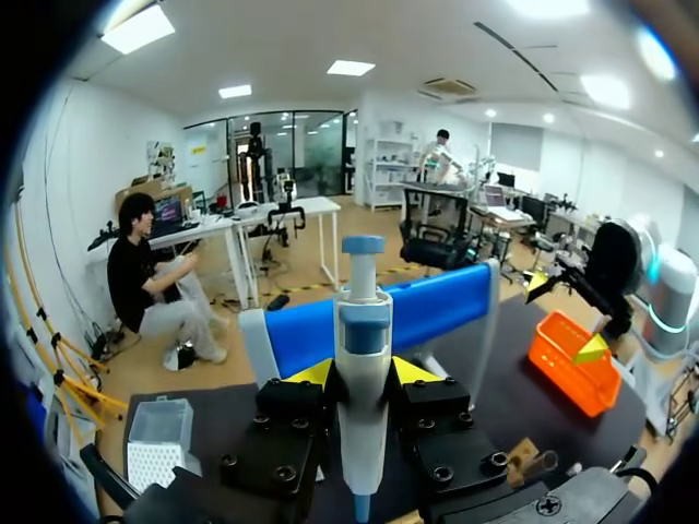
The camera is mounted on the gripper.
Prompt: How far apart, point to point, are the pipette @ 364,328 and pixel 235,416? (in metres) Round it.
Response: Estimated: 0.4 meters.

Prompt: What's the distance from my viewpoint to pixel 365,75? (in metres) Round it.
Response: Pixel 365,75 sits about 2.8 meters away.

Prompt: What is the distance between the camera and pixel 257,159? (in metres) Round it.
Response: The camera is 2.4 meters from pixel 257,159.

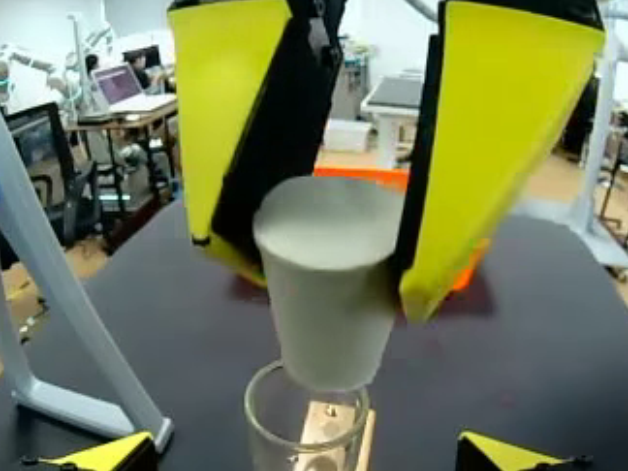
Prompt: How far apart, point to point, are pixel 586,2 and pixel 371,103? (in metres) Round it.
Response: Estimated: 1.7 meters.

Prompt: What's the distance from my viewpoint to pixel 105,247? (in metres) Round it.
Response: Pixel 105,247 sits about 2.1 meters away.

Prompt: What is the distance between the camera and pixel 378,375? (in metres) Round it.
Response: The camera is 0.3 meters from pixel 378,375.

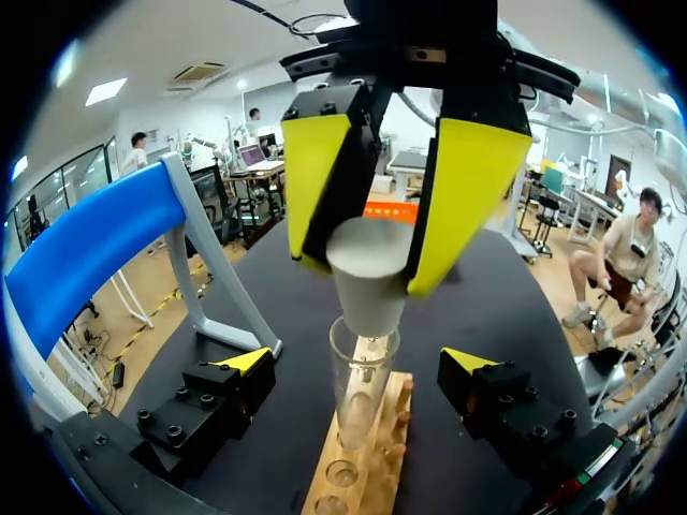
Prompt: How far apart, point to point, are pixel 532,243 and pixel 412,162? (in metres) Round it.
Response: Estimated: 1.7 meters.

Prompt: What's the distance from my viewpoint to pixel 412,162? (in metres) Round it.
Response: Pixel 412,162 sits about 1.7 meters away.

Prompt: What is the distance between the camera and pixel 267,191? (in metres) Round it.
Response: The camera is 2.4 meters from pixel 267,191.

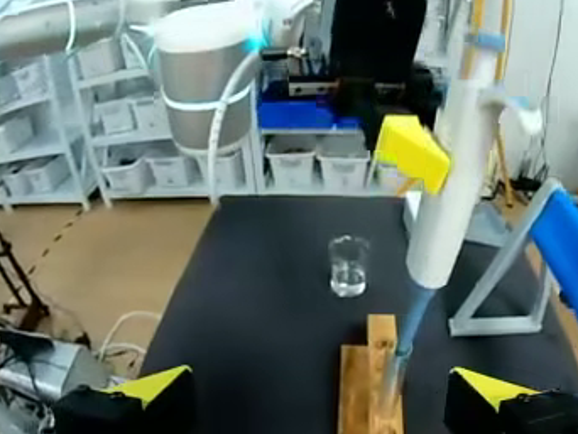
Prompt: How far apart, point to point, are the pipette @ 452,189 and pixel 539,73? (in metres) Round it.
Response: Estimated: 2.6 meters.

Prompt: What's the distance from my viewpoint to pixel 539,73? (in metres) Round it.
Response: Pixel 539,73 sits about 1.9 meters away.

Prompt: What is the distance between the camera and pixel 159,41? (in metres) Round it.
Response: The camera is 0.3 meters from pixel 159,41.

